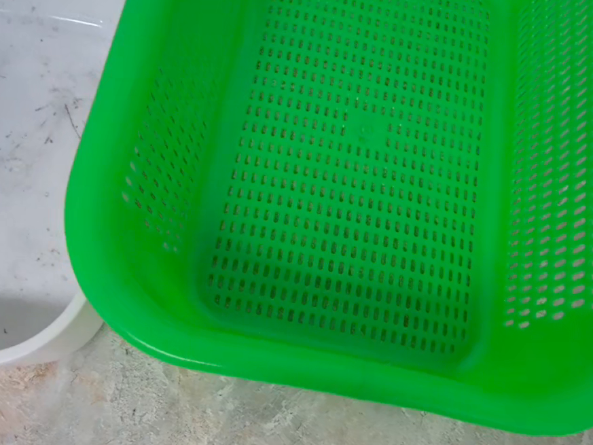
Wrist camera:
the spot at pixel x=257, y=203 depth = 30.7 cm
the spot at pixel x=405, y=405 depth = 18.0 cm
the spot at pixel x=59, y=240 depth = 28.8 cm
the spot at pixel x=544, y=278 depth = 25.9 cm
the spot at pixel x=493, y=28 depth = 38.4 cm
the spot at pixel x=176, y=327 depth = 18.1 cm
